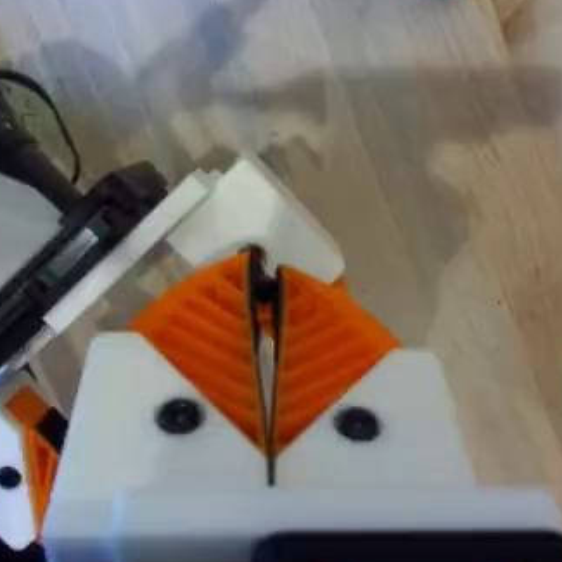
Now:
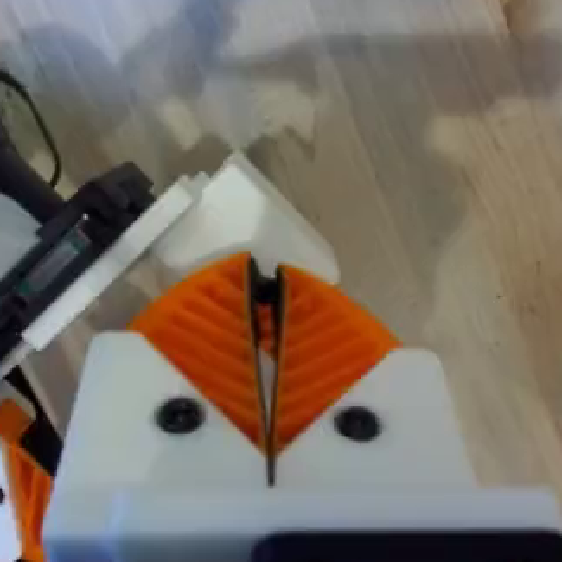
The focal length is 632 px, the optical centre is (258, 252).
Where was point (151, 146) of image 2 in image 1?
[164, 153]
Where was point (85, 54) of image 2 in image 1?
[103, 67]
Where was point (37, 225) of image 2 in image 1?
[59, 214]
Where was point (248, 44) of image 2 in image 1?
[257, 60]
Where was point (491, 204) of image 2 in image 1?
[491, 212]
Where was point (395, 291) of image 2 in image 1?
[398, 296]
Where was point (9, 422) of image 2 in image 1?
[27, 407]
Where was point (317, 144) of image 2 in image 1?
[324, 151]
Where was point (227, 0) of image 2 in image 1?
[238, 17]
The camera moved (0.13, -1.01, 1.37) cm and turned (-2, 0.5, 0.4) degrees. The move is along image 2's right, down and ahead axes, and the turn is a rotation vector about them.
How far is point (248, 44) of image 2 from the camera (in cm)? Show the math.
Match in image 1: (257, 60)
Lens distortion: small
Without the rotation = (257, 60) rotated by (2, -0.5, -0.4) degrees = (250, 36)
Disparity in y = 36 - 44 = -8 px, too small to triangulate
Depth ~ 35.5 cm
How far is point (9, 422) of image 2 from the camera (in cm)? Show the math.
Match in image 1: (27, 407)
Lens distortion: small
Without the rotation = (27, 407) rotated by (2, -0.5, -0.4) degrees = (24, 386)
Disparity in y = 386 - 422 = -36 px
Pixels from centre = 386 - 252 = 134 px
Depth = (focal length * move down - pixels from centre * move ahead) / disparity = (632 * (-1.01) - 134 * 1.37) / (-36) = (-638.32 - 183.58) / (-36) = -821.9 / (-36) = 22.8 cm
